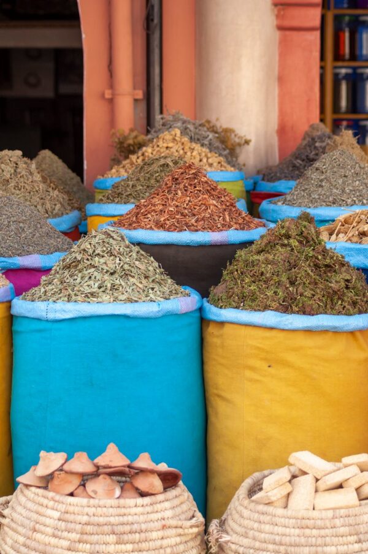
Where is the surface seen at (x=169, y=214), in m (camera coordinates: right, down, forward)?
(-0.05, -0.20, 2.66)

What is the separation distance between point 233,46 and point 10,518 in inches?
143

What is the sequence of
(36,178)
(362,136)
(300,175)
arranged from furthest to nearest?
(362,136) > (300,175) > (36,178)

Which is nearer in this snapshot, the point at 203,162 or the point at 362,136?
the point at 203,162

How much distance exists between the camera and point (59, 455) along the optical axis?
1.82m

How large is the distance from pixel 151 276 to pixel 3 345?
0.45 m

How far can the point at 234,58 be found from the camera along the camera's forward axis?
4.86 m

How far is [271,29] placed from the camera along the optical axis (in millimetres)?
5004

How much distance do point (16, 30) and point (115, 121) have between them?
2698 millimetres

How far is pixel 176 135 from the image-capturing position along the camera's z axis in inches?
161

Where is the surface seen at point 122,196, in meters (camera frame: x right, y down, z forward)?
(-0.25, -0.33, 3.41)

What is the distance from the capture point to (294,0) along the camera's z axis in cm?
495

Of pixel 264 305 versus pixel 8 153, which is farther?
pixel 8 153

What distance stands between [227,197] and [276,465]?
99 cm

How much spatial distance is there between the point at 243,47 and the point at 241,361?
3.11 metres

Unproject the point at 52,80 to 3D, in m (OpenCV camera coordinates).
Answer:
(-1.40, -2.09, 8.80)

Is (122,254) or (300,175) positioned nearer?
(122,254)

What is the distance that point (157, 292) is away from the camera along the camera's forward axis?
2.23m

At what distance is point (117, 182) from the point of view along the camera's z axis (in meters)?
3.55

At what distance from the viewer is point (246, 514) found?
176 cm

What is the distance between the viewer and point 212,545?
5.91ft

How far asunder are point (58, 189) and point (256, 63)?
1.62m

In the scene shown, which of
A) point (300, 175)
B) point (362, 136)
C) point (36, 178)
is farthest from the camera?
point (362, 136)
